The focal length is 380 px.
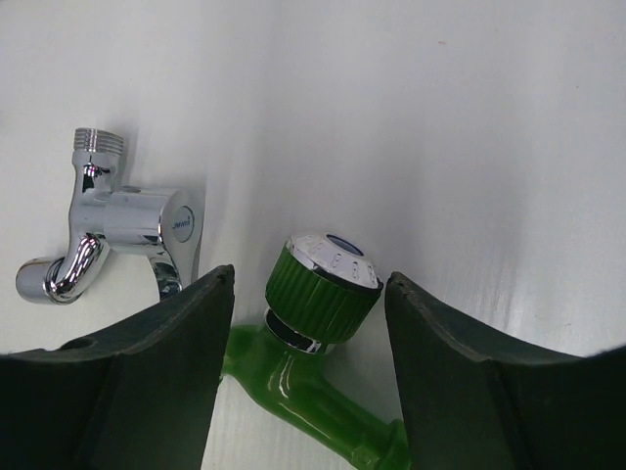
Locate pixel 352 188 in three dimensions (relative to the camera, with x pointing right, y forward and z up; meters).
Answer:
(0.016, 0.161, 0.019)

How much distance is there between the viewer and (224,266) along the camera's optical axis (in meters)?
0.161

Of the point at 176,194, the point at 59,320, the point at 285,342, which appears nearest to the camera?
the point at 285,342

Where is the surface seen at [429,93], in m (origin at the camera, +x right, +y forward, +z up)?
(0.047, 0.156, 0.058)

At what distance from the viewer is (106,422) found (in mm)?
62

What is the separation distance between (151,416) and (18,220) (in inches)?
6.70

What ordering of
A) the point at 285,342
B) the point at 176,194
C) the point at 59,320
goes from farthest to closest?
the point at 59,320 > the point at 176,194 > the point at 285,342

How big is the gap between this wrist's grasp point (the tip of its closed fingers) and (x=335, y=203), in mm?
35

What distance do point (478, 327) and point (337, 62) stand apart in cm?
12.5

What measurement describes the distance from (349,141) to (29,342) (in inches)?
7.20

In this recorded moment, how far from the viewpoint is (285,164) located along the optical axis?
0.547 feet

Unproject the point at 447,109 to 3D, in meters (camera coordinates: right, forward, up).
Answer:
(0.054, 0.155, 0.051)

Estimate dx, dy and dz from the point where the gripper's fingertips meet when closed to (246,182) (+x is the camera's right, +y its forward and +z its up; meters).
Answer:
(-0.027, 0.020, 0.041)

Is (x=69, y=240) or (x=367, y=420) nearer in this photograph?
(x=367, y=420)

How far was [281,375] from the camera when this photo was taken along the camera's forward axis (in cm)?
13.8

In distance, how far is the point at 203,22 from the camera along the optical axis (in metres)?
0.179

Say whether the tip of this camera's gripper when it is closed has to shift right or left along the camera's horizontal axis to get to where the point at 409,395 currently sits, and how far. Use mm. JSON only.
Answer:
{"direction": "right", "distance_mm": 31}

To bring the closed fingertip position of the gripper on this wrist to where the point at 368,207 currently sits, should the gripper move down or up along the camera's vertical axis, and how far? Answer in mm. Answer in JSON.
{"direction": "up", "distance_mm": 29}

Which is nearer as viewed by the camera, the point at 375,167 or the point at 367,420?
the point at 367,420

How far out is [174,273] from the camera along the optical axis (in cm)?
16.0

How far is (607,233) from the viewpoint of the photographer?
0.141 meters

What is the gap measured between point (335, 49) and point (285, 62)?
0.023m

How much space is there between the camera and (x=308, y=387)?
0.457 feet

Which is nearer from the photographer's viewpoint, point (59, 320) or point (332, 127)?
point (332, 127)

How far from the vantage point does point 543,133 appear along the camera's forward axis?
14.7cm

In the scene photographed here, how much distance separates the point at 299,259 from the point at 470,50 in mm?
111

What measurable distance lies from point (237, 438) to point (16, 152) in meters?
0.180
